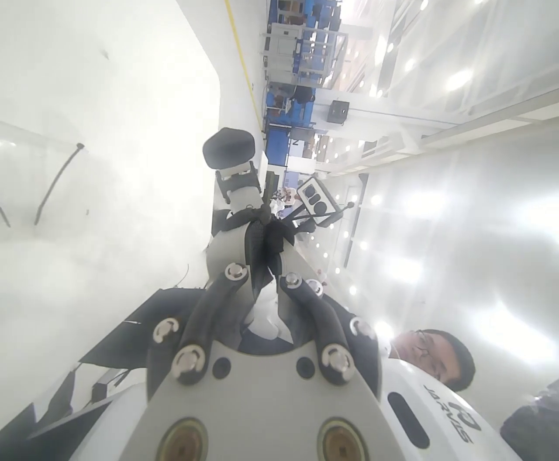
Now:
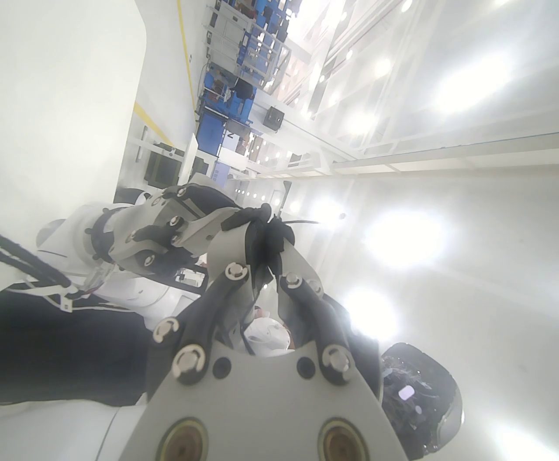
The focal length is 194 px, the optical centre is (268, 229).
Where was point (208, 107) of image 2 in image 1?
[272, 124]
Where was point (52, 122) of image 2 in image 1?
[170, 168]
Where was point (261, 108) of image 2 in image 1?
[323, 106]
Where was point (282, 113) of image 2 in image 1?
[346, 103]
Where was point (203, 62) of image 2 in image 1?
[263, 85]
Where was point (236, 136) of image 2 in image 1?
[301, 142]
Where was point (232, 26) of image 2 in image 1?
[284, 40]
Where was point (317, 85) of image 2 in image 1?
[385, 57]
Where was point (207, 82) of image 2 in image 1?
[269, 101]
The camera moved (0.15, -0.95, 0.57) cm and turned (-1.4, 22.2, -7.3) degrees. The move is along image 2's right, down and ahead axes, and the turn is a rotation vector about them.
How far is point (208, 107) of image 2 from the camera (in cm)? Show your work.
Match in image 1: (272, 124)
Lens distortion: small
Without the rotation = (272, 124) rotated by (1.4, -22.2, 7.3) degrees = (208, 108)
Disparity in y = 108 - 107 = 1 px, too small to triangulate
Depth by eye: about 507.5 cm
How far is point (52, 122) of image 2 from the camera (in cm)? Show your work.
Match in image 1: (170, 168)
Lens distortion: small
Without the rotation = (170, 168) rotated by (1.4, -22.2, 7.3) degrees = (57, 118)
Disparity in x = 57 - 52 = 5 px, too small to triangulate
Depth by eye: about 32.3 cm
